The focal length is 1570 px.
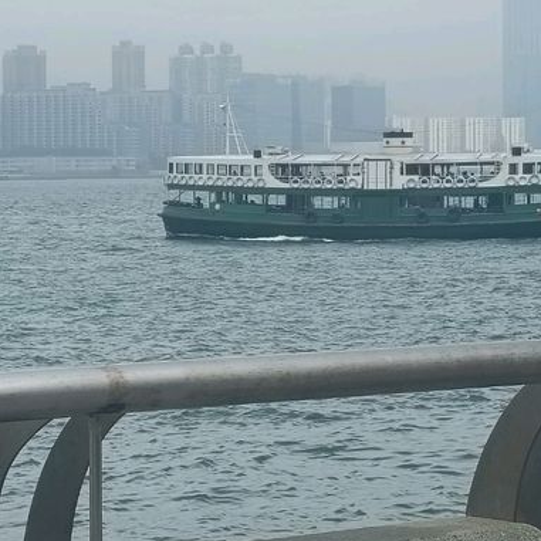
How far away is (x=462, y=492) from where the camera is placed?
4417 millimetres

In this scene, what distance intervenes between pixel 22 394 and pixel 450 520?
3.78 feet

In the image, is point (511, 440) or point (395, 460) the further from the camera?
point (395, 460)

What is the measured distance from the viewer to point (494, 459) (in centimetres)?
345

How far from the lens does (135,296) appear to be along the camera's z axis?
54026 millimetres

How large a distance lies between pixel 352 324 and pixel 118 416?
134 feet

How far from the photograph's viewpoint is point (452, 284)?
188 ft

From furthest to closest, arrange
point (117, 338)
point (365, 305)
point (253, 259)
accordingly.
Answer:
point (253, 259)
point (365, 305)
point (117, 338)

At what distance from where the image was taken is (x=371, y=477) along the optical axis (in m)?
16.2

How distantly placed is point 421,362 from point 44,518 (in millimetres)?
780

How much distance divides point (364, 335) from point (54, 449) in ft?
124

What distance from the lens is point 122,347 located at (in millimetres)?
37817

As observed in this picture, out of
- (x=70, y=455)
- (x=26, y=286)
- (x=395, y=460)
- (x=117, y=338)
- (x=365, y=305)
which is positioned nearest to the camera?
(x=70, y=455)

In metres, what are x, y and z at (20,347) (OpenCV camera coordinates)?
(-6.12, 1.88, 38.44)

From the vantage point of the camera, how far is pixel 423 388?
3.05m

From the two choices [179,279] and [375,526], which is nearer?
[375,526]

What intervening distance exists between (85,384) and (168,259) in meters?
71.4

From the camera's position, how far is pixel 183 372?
288 centimetres

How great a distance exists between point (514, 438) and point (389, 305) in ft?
151

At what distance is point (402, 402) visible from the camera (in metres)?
25.1

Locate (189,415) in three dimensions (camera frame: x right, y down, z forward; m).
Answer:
(-1.18, 2.12, 23.00)

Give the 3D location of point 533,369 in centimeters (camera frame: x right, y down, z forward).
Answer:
(53, 20, 316)
